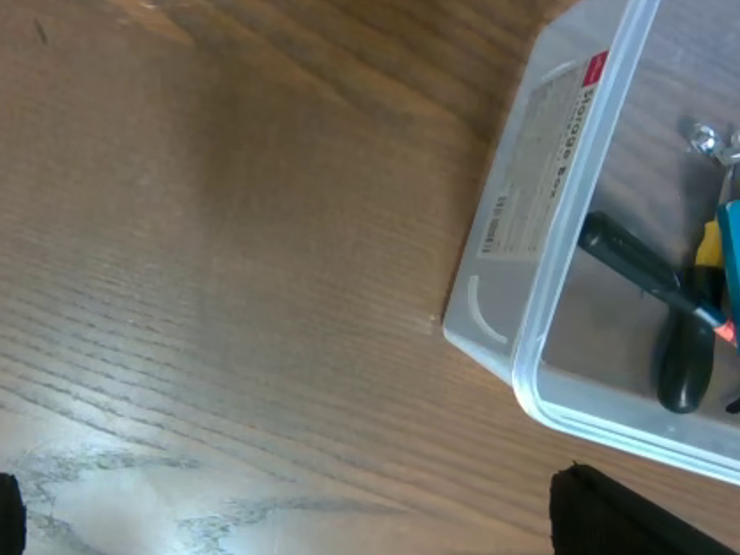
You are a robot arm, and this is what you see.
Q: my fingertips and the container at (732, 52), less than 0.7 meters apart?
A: Yes.
